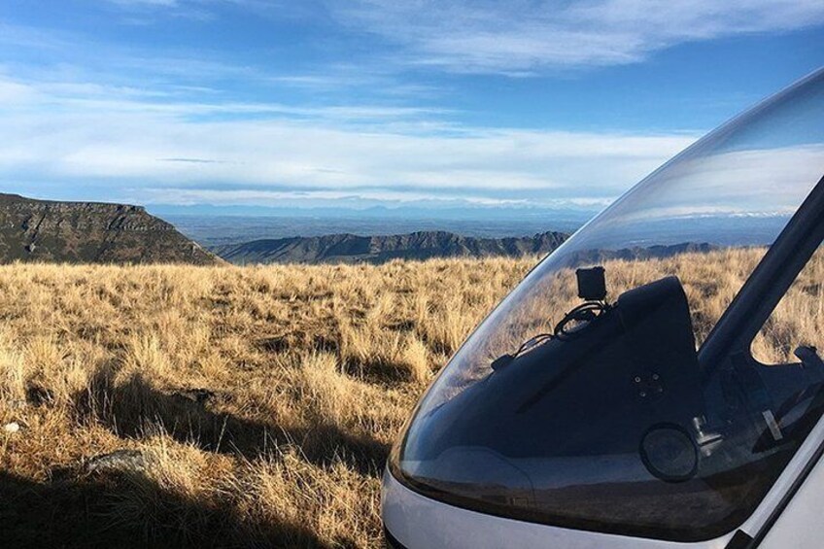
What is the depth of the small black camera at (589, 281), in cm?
163.3
